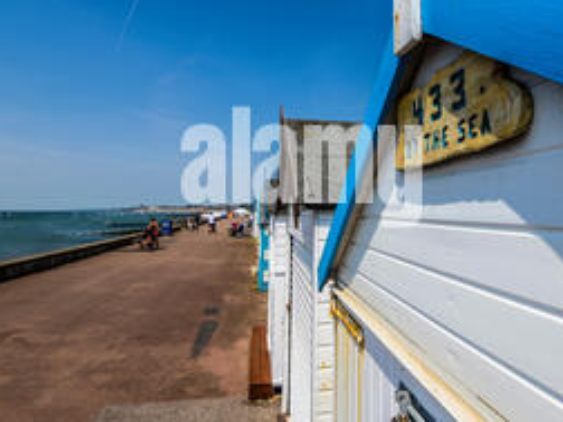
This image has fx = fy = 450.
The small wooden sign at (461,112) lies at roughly 40.5 in from the camera.
